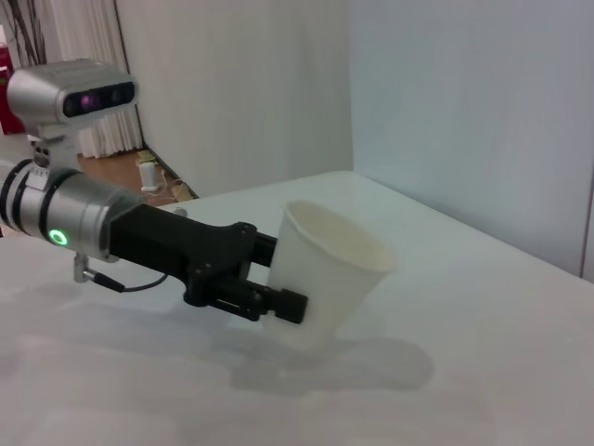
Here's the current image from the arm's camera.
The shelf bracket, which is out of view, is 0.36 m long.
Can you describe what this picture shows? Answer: A robot arm with a black gripper and a camera mounted on it holds a tilted white cup over a white table, with pale panels and a curtain behind.
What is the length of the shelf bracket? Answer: 0.36 m
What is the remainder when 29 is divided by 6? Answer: The remainder is 5.
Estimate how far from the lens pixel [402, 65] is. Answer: Somewhere near 68.3 cm.
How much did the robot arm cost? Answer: Can't tell from the photo.
